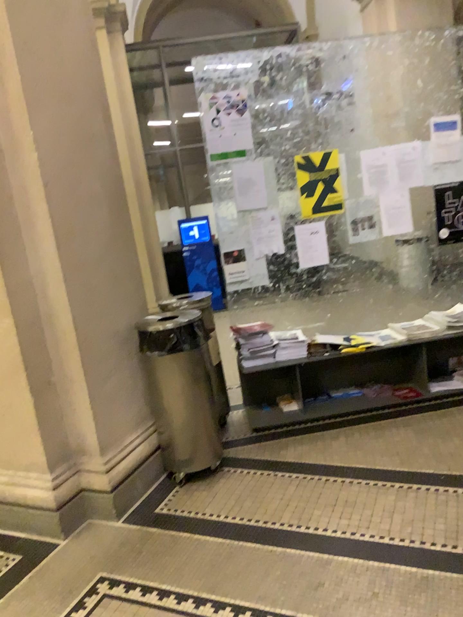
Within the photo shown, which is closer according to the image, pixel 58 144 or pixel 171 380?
pixel 58 144

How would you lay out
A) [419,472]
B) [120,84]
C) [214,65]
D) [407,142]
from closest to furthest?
[419,472]
[120,84]
[214,65]
[407,142]

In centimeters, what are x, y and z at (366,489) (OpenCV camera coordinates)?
(66, 91, 247)

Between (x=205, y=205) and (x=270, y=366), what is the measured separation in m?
1.16

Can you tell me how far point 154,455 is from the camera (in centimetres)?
290

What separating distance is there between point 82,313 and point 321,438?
1589 mm

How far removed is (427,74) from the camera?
135 inches

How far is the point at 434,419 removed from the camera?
3.09 m

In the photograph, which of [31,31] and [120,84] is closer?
[31,31]

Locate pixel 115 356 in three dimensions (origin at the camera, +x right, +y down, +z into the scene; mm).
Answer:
(-626, 300, 2795)

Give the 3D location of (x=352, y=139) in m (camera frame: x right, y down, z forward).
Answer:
(0.82, -1.09, 3.44)

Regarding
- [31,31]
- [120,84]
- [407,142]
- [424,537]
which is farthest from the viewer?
[407,142]

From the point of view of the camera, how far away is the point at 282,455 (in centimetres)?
294

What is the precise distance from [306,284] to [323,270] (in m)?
0.15

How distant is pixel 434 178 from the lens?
3541 millimetres

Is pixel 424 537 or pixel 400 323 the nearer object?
pixel 424 537

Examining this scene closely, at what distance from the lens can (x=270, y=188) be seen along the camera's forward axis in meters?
3.44

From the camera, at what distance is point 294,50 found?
10.8 ft

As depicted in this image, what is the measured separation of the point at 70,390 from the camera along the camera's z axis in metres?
2.61

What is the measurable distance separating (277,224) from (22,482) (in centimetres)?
219

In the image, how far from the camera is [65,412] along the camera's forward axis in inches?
103

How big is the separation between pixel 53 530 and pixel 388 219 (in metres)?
2.79

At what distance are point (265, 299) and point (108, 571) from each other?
1989 mm
